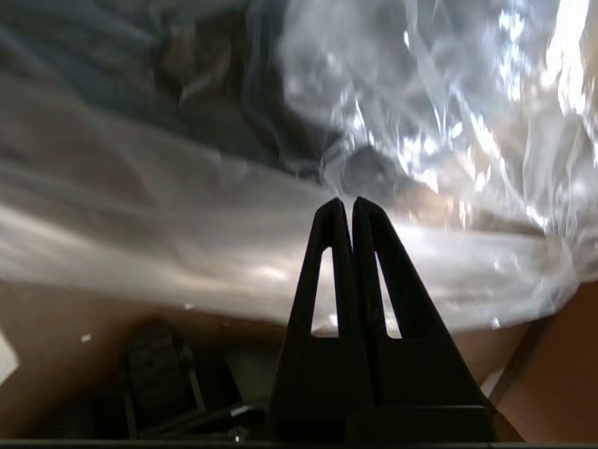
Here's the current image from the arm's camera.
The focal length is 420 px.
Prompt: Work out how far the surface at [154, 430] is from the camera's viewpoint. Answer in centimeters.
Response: 43.5

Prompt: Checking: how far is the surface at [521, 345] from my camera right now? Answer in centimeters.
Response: 120.1

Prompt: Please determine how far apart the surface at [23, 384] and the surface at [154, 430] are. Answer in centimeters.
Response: 23.0

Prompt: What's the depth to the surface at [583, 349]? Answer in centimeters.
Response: 101.3

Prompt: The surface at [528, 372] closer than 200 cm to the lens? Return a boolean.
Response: true

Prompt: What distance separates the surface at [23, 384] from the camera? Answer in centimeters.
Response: 54.1

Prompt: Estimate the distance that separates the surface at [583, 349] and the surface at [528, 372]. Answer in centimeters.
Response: 22.5

